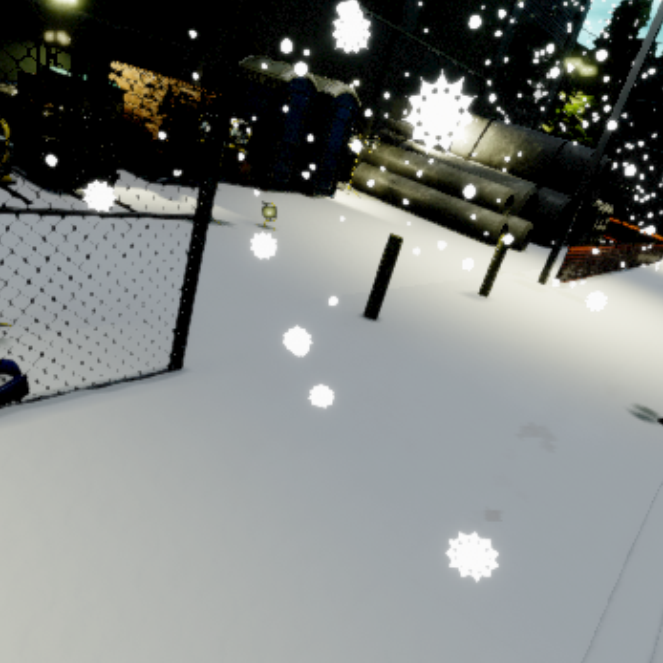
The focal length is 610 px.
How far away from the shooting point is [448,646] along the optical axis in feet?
10.8

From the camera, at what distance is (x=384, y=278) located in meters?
8.49

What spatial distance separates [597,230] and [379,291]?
87.2 feet

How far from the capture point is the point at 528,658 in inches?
133

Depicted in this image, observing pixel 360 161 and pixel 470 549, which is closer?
pixel 470 549

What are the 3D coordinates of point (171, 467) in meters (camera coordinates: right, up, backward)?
(-1.11, -0.96, -4.21)

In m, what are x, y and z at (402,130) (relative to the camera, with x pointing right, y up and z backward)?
(2.78, 7.56, -24.95)

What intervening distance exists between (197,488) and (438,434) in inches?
105

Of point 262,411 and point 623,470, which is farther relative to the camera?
point 623,470

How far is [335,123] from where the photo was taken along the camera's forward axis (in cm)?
1789

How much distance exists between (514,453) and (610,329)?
8.09 m

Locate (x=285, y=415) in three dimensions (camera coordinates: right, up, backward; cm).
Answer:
(-40, -77, -538)

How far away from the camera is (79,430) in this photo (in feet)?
14.2

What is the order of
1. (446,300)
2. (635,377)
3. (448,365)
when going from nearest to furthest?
(448,365) → (635,377) → (446,300)

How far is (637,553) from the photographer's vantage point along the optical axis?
15.6 ft

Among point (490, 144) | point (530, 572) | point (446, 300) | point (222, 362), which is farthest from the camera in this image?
point (490, 144)

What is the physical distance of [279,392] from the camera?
575 cm

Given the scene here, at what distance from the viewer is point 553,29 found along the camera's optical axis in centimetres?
3175

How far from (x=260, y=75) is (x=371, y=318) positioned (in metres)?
9.95

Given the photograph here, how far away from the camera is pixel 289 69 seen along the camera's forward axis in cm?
1612

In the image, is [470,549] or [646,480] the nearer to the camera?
[470,549]

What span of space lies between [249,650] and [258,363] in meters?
3.53

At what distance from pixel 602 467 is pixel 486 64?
2297 cm
